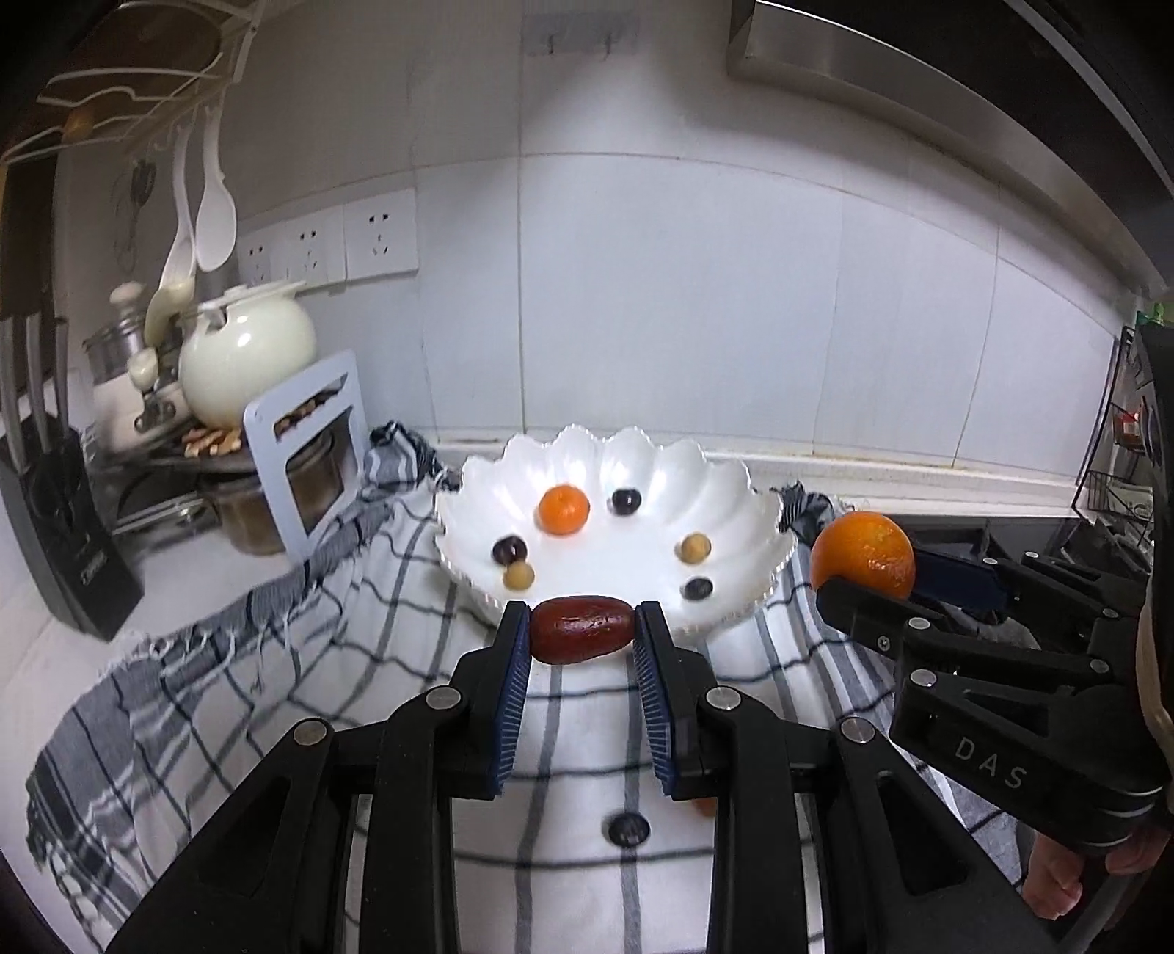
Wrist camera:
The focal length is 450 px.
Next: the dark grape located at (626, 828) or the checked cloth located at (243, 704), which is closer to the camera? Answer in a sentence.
Between the dark grape located at (626, 828) and the checked cloth located at (243, 704), the one closer to the camera is the dark grape.
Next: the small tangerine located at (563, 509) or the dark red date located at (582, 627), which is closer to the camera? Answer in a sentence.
Between the small tangerine located at (563, 509) and the dark red date located at (582, 627), the one closer to the camera is the dark red date.
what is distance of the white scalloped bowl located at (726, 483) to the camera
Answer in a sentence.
The white scalloped bowl located at (726, 483) has a depth from the camera of 414 mm.
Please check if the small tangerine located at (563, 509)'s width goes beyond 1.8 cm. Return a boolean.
true
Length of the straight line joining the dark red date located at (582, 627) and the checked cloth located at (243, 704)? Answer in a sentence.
Measured in 3D, the distance from the dark red date located at (582, 627) to the checked cloth located at (243, 704) is 295 mm.
